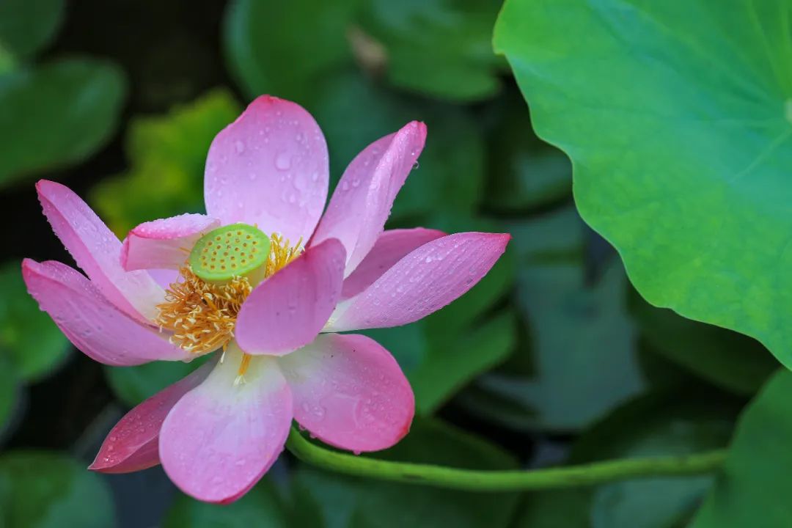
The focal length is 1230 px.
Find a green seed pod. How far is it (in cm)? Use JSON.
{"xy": [229, 252], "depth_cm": 48.8}
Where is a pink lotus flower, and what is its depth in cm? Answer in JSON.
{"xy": [259, 301], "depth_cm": 43.5}
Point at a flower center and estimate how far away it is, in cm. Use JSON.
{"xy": [220, 286], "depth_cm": 49.6}
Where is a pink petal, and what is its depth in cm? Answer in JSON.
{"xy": [422, 281], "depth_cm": 45.4}
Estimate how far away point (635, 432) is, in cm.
70.2
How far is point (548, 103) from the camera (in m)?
0.536
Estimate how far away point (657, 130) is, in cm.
54.0
